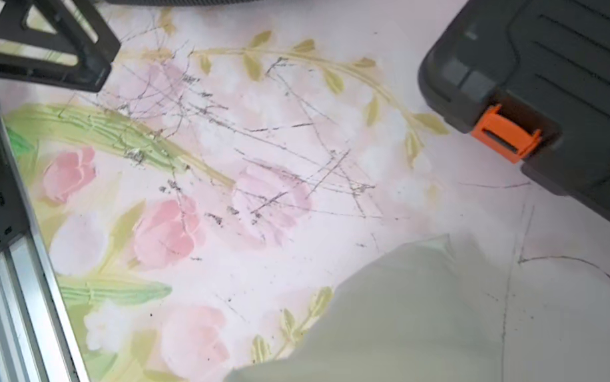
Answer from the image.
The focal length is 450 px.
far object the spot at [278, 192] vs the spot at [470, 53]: The spot at [278, 192]
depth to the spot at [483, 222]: 381 mm
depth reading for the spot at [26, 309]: 416 mm
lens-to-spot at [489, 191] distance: 384 mm
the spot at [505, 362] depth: 364 mm
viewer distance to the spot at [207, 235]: 405 mm
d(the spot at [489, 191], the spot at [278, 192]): 166 mm
